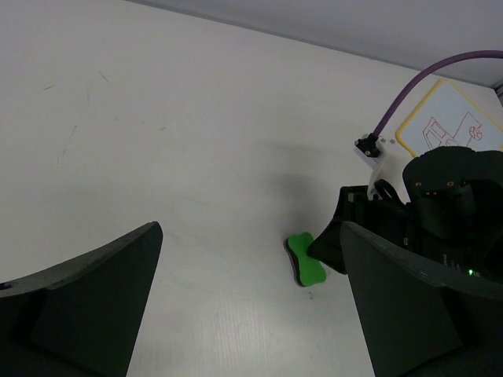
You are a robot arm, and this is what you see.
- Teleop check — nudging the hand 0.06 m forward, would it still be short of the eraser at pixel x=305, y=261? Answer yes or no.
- Yes.
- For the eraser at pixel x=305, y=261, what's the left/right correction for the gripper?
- 0.07 m to the right.
